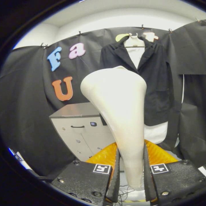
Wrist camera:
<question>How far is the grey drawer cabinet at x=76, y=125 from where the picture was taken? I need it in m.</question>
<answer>About 0.620 m</answer>
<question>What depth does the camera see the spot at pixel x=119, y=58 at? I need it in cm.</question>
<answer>About 45.9 cm</answer>
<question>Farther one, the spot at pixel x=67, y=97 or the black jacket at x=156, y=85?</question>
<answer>The spot at pixel x=67, y=97</answer>
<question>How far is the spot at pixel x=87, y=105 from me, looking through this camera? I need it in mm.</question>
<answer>About 792 mm</answer>
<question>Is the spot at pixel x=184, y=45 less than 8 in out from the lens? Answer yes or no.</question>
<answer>No</answer>
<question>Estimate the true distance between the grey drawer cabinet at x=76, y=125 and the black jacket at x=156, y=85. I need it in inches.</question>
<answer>About 23.6 in</answer>
